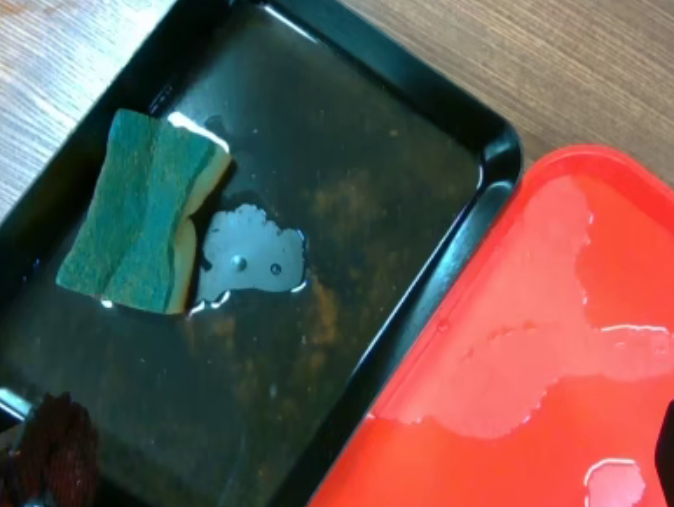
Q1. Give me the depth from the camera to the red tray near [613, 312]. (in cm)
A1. 32.6

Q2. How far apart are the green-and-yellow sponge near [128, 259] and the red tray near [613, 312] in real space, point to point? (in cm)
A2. 26.4

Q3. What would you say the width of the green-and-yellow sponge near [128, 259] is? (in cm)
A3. 4.8

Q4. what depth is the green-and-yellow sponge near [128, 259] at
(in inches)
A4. 10.7

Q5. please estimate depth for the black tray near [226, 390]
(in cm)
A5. 29.6

